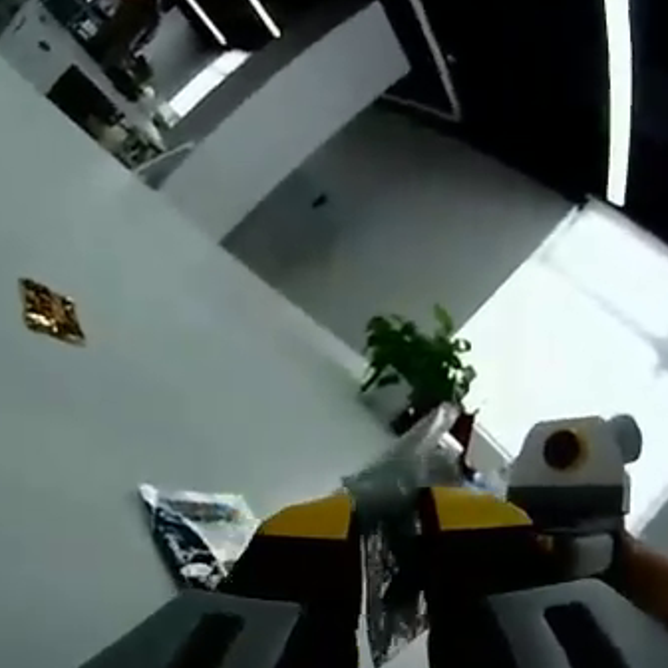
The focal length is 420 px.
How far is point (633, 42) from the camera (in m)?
1.454
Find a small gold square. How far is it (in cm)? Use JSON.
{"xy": [46, 311], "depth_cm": 26.9}
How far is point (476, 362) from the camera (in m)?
2.696
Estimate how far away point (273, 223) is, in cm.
366.2
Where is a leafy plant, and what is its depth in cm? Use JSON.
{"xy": [412, 354], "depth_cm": 115.3}
